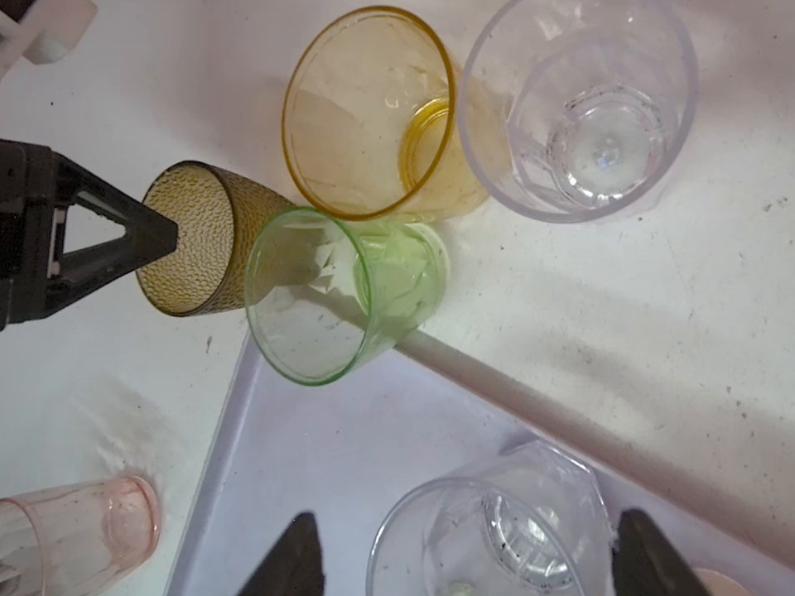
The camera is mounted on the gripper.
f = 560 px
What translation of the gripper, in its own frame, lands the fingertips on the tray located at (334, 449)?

7.7 centimetres to the left; 16.3 centimetres down; 17.0 centimetres forward

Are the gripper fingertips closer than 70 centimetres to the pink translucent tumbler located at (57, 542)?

yes

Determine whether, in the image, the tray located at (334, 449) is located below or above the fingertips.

above

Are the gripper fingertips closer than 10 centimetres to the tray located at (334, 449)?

no

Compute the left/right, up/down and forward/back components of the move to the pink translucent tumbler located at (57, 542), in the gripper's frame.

23.6 centimetres to the left; 20.7 centimetres down; 14.6 centimetres forward

